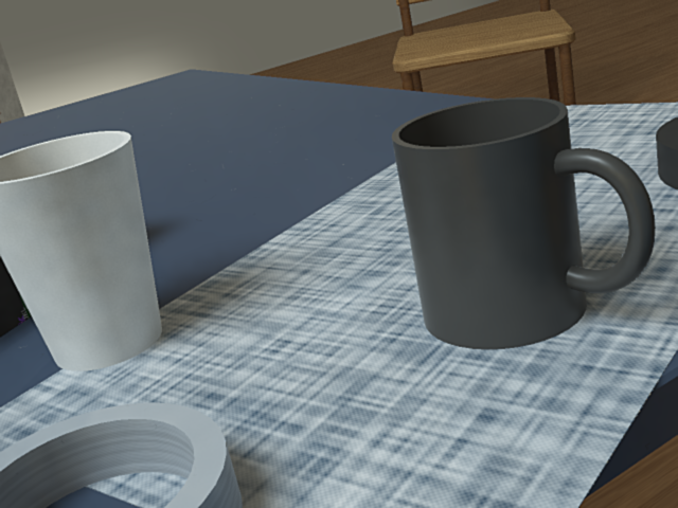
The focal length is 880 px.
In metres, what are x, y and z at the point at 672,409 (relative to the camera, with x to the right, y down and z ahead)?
(0.126, 0.059, 0.332)

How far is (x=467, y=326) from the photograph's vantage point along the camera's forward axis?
369 mm

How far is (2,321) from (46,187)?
140 mm

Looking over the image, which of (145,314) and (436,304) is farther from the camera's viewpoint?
(145,314)

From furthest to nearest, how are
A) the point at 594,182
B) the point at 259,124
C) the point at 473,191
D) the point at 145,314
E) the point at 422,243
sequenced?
1. the point at 259,124
2. the point at 594,182
3. the point at 145,314
4. the point at 422,243
5. the point at 473,191

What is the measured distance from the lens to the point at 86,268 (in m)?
0.40

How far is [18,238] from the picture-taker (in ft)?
1.29

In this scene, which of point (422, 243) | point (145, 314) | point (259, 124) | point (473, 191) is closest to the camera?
point (473, 191)

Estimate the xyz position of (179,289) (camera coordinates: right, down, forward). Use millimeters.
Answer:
(-91, 20, 502)

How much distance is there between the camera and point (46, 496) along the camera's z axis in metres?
0.32

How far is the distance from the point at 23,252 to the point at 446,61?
1813mm

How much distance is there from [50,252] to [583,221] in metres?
0.28

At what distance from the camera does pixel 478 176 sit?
33.9 centimetres

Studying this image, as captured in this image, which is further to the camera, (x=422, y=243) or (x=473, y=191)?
(x=422, y=243)

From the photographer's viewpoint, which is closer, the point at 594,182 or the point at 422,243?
the point at 422,243

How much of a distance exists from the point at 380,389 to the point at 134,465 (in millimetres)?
101

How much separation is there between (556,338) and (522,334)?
0.01m

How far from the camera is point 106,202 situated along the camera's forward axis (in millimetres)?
397

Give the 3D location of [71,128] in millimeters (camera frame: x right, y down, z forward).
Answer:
(-322, -151, 1053)

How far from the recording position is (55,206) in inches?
15.15

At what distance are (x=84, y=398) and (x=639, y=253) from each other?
0.816ft

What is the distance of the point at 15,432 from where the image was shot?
0.38 m

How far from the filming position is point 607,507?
3.986 ft
